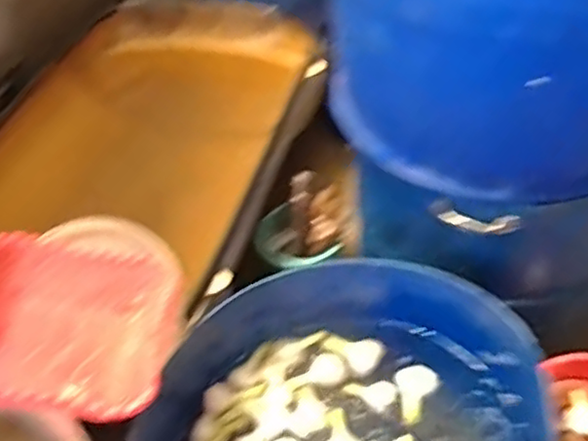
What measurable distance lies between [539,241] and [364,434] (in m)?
0.46

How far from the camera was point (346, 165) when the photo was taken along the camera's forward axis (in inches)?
62.65

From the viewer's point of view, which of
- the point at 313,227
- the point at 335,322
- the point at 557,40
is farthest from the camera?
the point at 313,227

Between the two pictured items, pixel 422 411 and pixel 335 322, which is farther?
pixel 335 322

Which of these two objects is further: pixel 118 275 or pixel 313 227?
pixel 313 227

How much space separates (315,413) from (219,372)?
7.28 inches

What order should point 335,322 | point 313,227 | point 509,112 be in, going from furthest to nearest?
point 313,227, point 335,322, point 509,112

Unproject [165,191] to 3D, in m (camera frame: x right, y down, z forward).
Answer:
(-0.423, -0.096, 2.162)

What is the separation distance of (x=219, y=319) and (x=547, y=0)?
67.0cm

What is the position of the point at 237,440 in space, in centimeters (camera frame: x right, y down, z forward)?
(-9.3, 36.0, 107.7)

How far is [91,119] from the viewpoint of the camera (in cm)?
204.3

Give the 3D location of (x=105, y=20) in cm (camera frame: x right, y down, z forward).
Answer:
(-55.3, -58.5, 193.5)

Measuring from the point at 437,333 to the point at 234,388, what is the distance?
0.36 metres

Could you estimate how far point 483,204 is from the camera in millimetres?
1091

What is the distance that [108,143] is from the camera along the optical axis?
2092 millimetres

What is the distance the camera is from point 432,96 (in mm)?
925

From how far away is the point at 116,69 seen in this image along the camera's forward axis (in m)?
1.99

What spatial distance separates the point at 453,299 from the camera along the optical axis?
1104mm

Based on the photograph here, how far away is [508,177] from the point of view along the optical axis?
1.03 meters

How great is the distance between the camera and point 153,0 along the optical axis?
2.02 metres

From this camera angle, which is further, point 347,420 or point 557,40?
point 347,420

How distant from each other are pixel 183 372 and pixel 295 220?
0.58 metres

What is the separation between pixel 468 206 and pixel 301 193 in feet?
1.86
